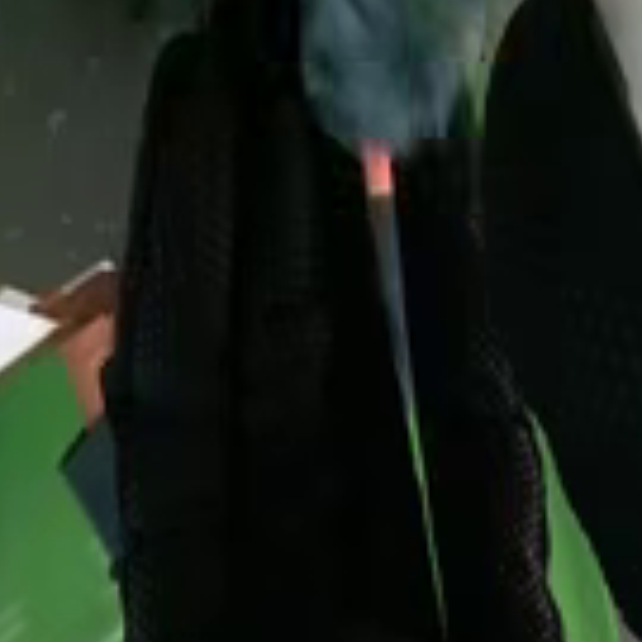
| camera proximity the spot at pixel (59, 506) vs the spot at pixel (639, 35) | the spot at pixel (59, 506) |
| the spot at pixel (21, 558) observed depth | 4.0 ft |
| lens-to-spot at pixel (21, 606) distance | 3.9 ft |
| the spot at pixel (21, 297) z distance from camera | 0.8 ft |
